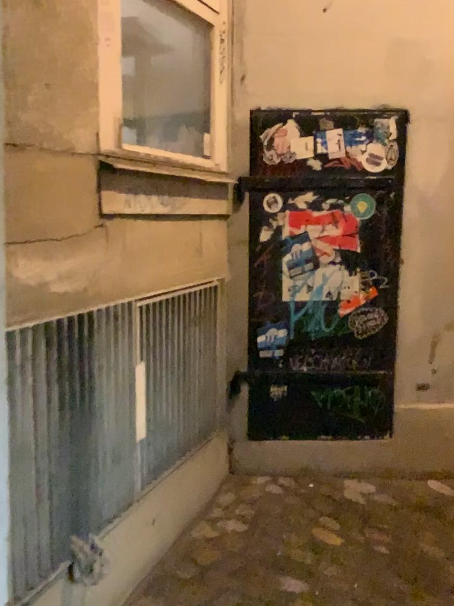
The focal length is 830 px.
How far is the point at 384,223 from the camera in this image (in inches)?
126

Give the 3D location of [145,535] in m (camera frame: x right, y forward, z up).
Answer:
(-0.25, 2.49, -0.70)

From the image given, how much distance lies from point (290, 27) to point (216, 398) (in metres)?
1.38

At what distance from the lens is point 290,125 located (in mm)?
3113

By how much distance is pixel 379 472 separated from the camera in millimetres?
3277

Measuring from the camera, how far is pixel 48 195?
187 centimetres

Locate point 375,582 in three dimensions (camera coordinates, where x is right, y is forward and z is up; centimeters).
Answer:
(45, 251, -85)

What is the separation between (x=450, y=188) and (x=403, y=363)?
690 millimetres

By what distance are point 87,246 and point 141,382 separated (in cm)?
55

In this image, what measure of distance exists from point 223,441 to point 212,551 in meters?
0.59

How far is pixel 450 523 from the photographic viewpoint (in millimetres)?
2932

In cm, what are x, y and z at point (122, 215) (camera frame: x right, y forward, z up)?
(-28, 227, 24)

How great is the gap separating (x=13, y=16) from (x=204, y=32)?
1.19m

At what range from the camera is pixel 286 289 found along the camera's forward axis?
3.17 metres

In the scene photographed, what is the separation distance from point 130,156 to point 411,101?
131 centimetres

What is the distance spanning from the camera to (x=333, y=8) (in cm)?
308

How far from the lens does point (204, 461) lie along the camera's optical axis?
3.00m

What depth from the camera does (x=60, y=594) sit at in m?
1.91
